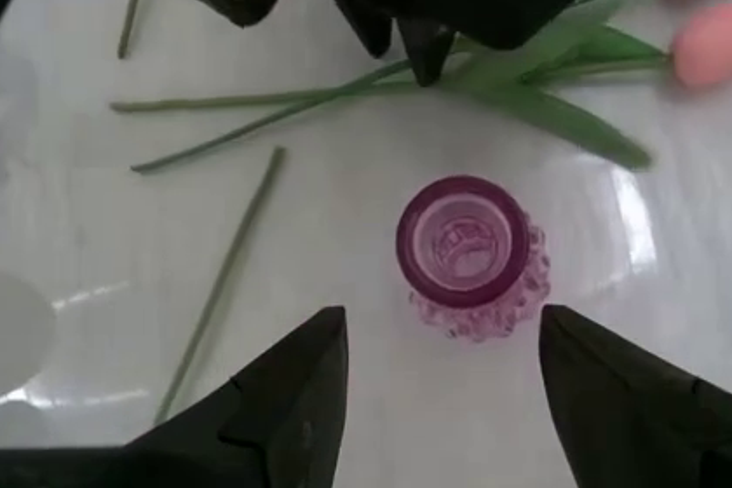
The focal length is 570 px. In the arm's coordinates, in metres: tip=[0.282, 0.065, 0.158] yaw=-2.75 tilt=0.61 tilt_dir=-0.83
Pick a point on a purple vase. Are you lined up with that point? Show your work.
Purple vase: at (471, 244)
Where the gripper would land, going straight down: (496, 347)
Offset right in the picture ≈ 0.000 m
Offset up in the picture ≈ 0.027 m
Picture right, in the arm's axes = (cos(yaw), sin(yaw)) = (cos(-2.75), sin(-2.75)) = (-0.924, -0.382)
Picture up, in the arm's axes = (-sin(yaw), cos(yaw)) = (0.382, -0.924)
Move = offset right × picture right + offset up × picture up = 0.000 × (-0.924, -0.382) + 0.027 × (0.382, -0.924) = (0.010, -0.025) m
New position = tip + move = (0.282, 0.065) + (0.010, -0.025) = (0.292, 0.040) m
Distance to move = √(0.010² + (-0.025)²) = 0.027 m
Lined up (within 0.02 m)? 0.027 ≥ 0.02, so no
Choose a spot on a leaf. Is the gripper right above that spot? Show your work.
Leaf: at (525, 101)
Where the gripper would land, going straight down: (496, 347)
Offset right in the picture ≈ 0.018 m
Offset up in the picture ≈ 0.115 m
Picture right, in the arm's axes = (cos(yaw), sin(yaw)) = (cos(-2.75), sin(-2.75)) = (-0.924, -0.382)
Picture up, in the arm's axes = (-sin(yaw), cos(yaw)) = (0.382, -0.924)
Move = offset right × picture right + offset up × picture up = 0.018 × (-0.924, -0.382) + 0.115 × (0.382, -0.924) = (0.027, -0.113) m
New position = tip + move = (0.282, 0.065) + (0.027, -0.113) = (0.309, -0.048) m
Distance to move = √(0.027² + (-0.113)²) = 0.116 m
Lined up (within 0.02 m)? 0.116 ≥ 0.02, so no
